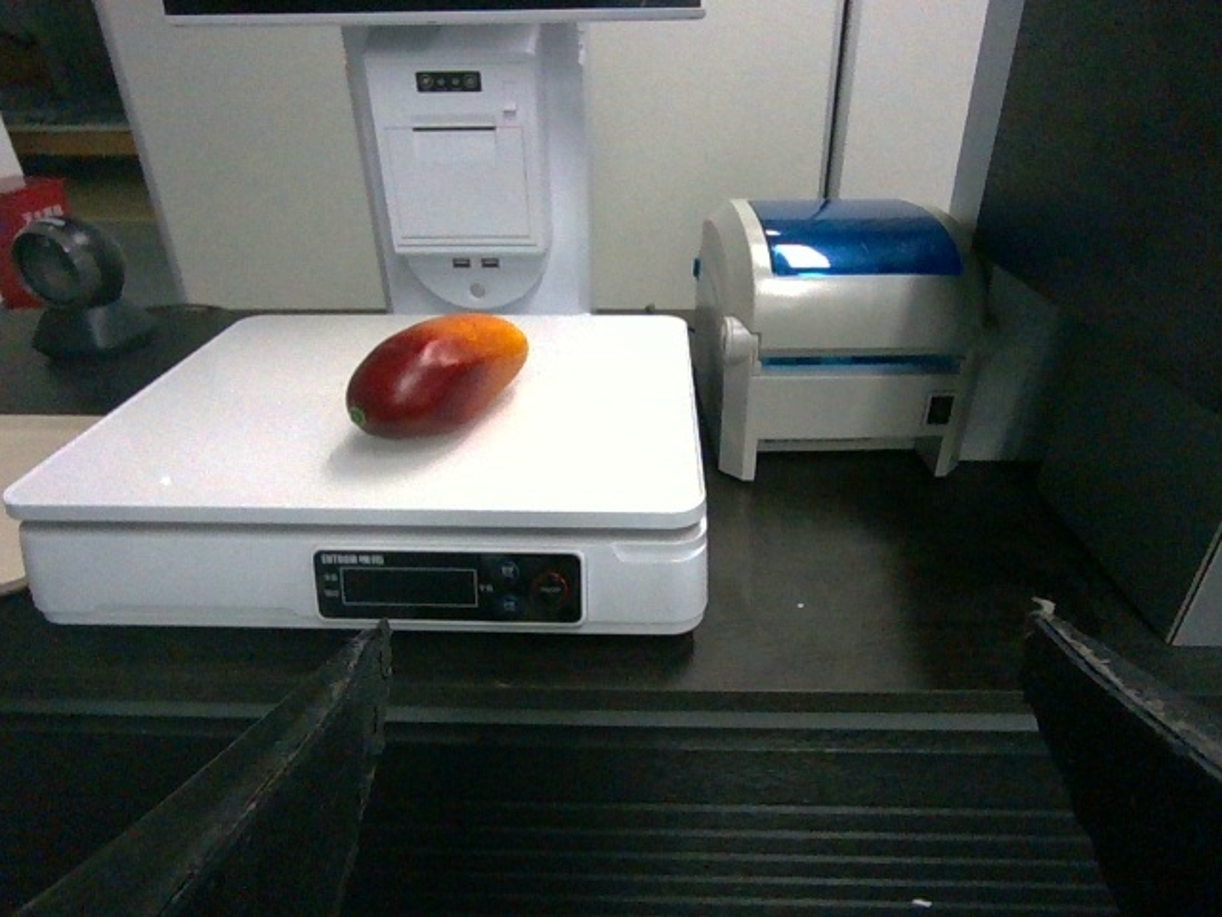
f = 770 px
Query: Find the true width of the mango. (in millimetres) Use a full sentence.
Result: A grasp on the mango requires a jaw opening of about 61 mm.
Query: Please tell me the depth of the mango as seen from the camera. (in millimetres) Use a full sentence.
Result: From where the picture was taken, the mango is about 400 mm away.
